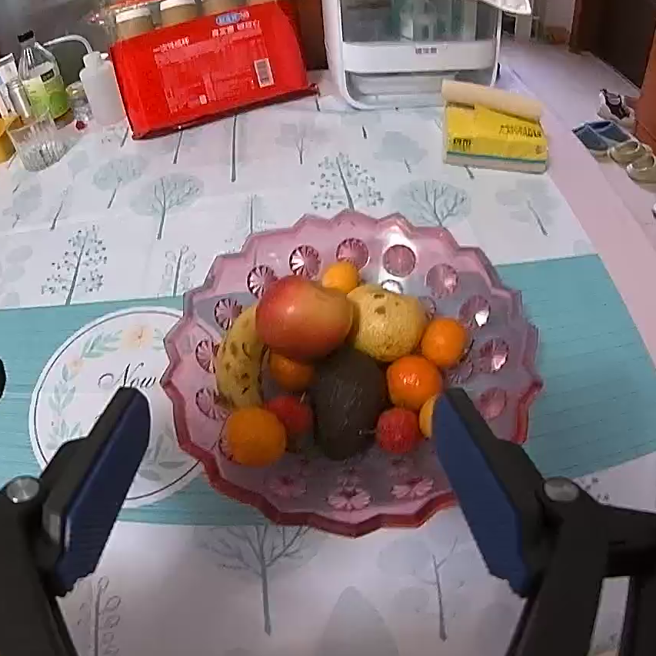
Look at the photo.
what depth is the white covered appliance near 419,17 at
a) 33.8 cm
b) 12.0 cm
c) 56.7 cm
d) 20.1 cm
c

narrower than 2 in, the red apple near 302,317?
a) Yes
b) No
b

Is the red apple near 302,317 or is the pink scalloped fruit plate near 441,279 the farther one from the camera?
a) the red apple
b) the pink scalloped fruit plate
b

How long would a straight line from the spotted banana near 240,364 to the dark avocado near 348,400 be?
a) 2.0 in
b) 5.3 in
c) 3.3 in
c

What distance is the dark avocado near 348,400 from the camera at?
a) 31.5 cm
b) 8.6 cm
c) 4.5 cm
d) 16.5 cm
a

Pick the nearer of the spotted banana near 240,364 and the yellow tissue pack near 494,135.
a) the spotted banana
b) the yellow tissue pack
a

